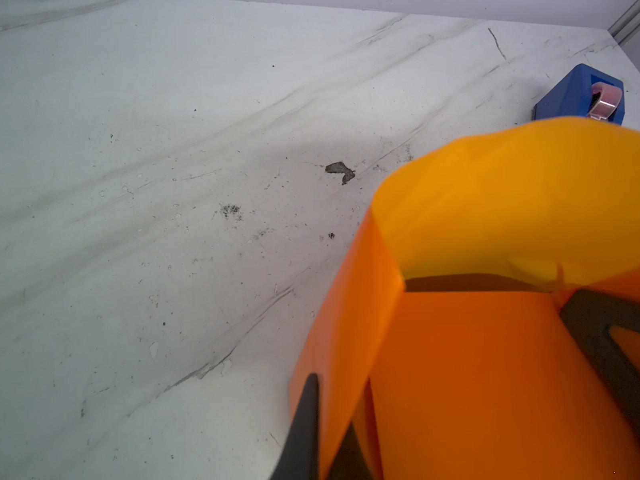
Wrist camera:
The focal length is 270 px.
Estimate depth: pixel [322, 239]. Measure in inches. 10.3 inches.
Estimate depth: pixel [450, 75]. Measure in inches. 15.0 inches.
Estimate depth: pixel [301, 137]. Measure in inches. 11.9 inches.
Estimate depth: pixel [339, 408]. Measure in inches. 2.9 inches.
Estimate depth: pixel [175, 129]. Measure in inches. 11.1 inches.
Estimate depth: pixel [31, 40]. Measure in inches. 11.8 inches.
